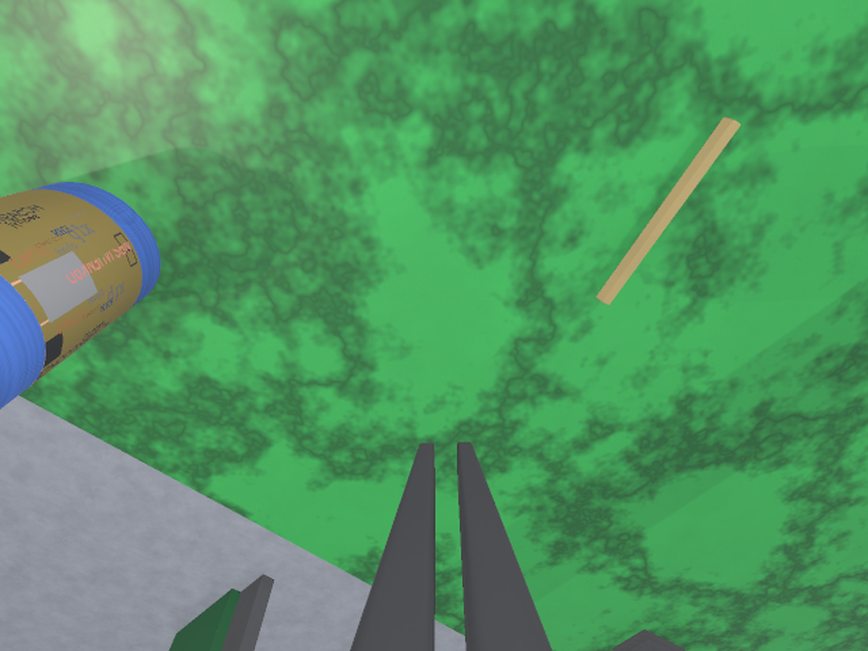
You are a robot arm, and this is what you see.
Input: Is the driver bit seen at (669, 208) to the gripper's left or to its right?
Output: right
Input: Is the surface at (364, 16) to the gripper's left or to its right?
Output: left
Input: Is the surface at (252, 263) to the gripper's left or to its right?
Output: left
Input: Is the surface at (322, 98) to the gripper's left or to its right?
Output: left
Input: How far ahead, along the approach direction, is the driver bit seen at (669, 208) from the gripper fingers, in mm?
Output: 108 millimetres
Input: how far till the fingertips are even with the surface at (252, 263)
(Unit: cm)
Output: 10.7 centimetres
